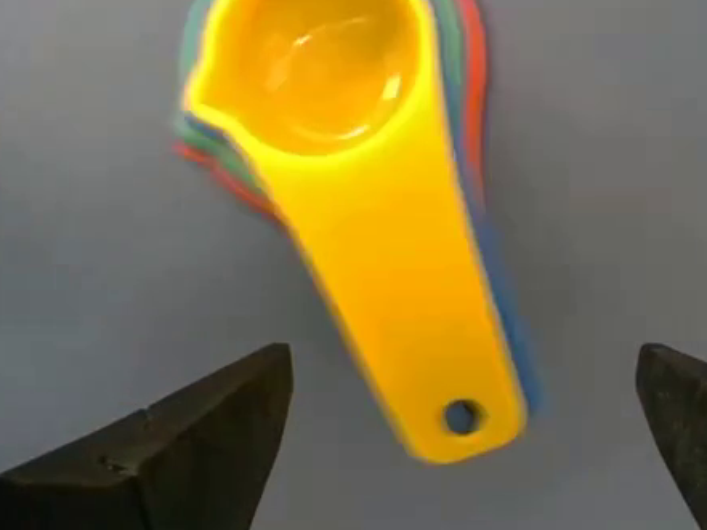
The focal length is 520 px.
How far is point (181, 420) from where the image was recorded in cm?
7.4

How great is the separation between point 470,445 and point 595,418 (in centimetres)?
6.8

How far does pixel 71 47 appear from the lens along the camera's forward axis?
0.217 m

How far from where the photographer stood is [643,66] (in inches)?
6.39

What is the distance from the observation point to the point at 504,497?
0.559ft

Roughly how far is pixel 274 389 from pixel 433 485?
0.103 metres

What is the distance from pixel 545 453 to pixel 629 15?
0.492 ft

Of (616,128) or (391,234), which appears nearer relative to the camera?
(391,234)

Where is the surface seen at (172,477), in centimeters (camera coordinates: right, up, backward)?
(-2.2, -2.7, -6.8)

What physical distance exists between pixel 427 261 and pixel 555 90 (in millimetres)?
94

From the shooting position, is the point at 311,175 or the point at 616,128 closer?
the point at 311,175

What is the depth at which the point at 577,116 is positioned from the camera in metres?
0.167

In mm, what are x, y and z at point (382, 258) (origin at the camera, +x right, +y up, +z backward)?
(7, 1, -118)

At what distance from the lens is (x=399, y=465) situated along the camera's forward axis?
18.0cm

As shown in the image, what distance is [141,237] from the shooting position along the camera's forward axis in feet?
0.680

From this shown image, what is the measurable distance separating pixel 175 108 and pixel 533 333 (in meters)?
0.155

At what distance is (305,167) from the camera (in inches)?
4.69

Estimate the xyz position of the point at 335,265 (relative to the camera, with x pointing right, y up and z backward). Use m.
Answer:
(-0.004, 0.000, -0.120)

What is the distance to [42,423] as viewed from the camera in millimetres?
216

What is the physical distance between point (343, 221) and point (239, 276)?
0.089 metres

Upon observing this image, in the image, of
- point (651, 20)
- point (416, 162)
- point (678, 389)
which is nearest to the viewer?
point (678, 389)

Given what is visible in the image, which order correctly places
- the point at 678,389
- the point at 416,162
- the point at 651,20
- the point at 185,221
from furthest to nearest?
1. the point at 185,221
2. the point at 651,20
3. the point at 416,162
4. the point at 678,389

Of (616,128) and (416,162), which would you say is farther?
(616,128)
